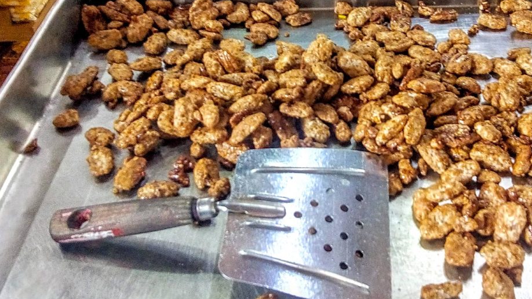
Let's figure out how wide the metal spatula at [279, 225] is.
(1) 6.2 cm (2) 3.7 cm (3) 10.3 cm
(3)
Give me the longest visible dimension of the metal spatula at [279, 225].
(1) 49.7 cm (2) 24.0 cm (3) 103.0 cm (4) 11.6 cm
(2)
